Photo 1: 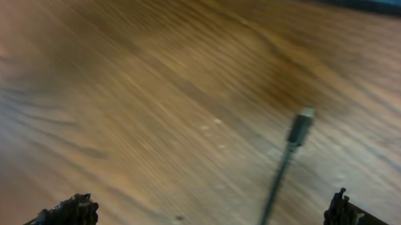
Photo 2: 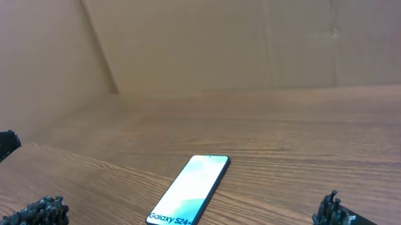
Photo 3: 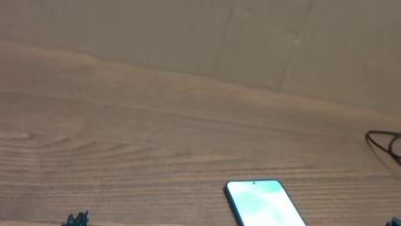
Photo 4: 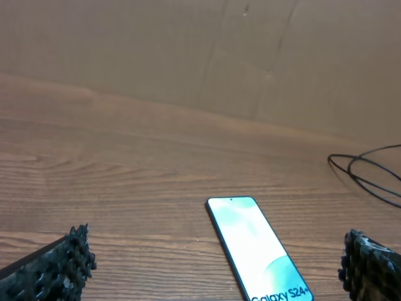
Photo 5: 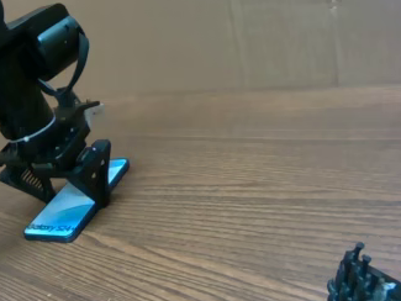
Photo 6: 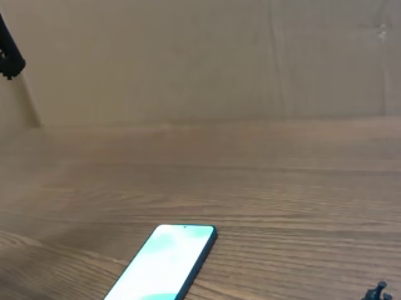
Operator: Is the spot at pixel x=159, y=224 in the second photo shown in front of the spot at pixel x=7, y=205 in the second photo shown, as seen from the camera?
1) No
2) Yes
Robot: 2
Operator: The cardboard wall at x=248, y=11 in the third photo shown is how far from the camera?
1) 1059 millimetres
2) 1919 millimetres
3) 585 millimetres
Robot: 3
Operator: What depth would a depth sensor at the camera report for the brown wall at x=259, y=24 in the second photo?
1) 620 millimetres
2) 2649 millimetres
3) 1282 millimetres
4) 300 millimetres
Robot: 1
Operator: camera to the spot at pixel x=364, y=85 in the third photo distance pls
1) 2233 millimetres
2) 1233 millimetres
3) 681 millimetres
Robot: 3
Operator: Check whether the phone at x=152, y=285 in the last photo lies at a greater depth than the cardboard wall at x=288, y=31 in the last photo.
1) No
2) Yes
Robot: 1
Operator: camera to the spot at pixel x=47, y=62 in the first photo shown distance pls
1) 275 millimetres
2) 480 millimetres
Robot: 1
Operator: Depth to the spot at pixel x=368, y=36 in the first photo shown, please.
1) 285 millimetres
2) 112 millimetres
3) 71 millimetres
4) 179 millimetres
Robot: 4
